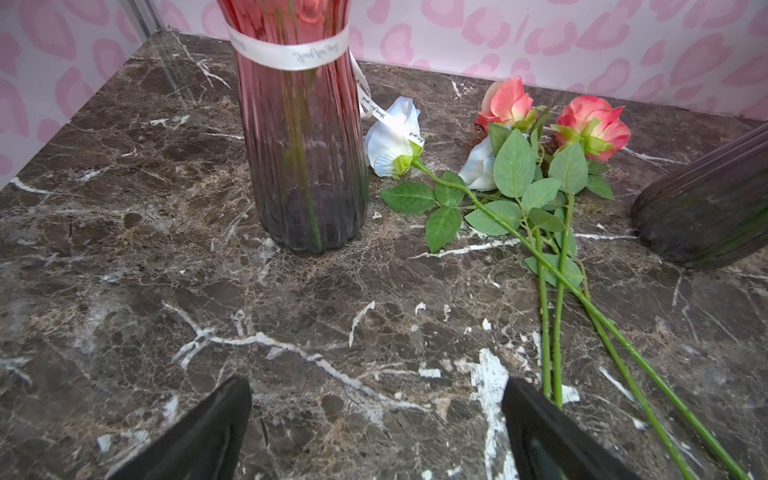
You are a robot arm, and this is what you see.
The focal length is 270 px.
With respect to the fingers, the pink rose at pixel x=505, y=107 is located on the right.
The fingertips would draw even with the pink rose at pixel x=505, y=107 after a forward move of 314 mm.
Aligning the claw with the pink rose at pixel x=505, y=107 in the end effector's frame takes 166 mm right and 74 mm up.
